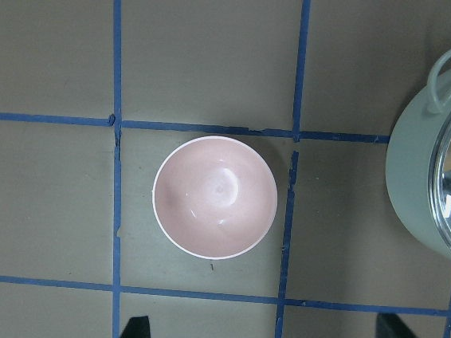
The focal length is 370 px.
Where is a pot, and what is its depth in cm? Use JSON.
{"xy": [435, 151], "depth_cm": 36.2}
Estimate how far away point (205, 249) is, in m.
0.458
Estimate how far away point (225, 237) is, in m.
0.484
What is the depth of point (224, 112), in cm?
48.8
